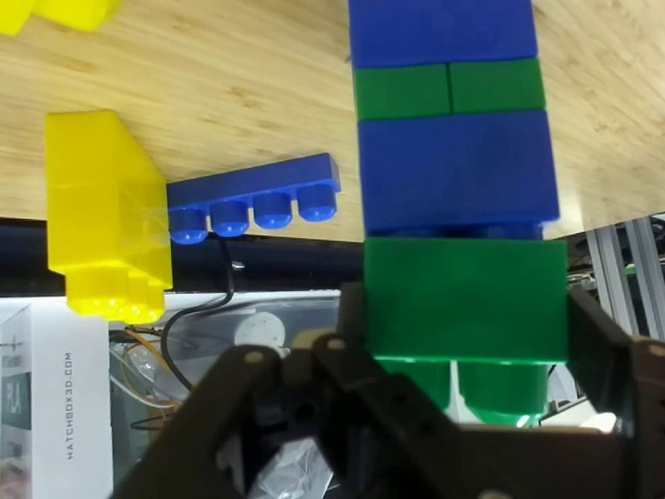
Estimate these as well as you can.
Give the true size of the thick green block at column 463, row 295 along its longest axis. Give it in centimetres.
6.0
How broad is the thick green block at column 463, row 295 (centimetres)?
3.6
